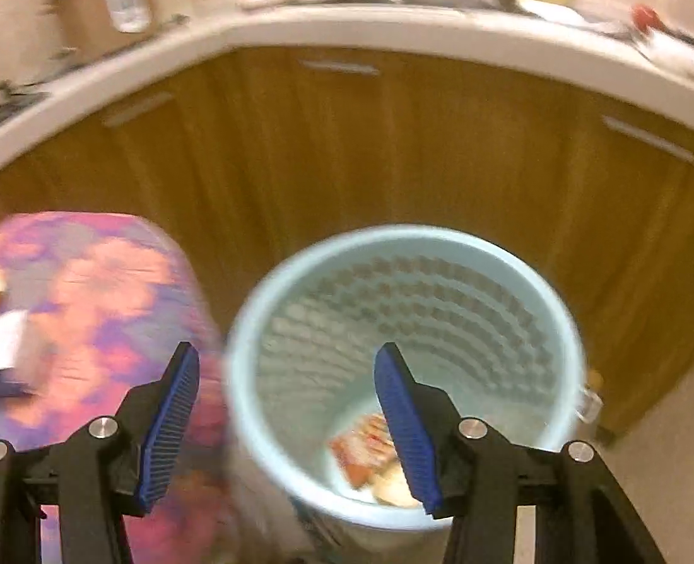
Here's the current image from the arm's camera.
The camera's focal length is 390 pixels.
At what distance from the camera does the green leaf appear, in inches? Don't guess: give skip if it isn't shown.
skip
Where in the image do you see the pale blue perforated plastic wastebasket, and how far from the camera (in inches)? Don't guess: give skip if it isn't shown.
(468, 360), 16.7 inches
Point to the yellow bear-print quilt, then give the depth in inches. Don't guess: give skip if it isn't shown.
skip
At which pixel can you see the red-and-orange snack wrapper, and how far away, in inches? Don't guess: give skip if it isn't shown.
(358, 448), 16.1 inches
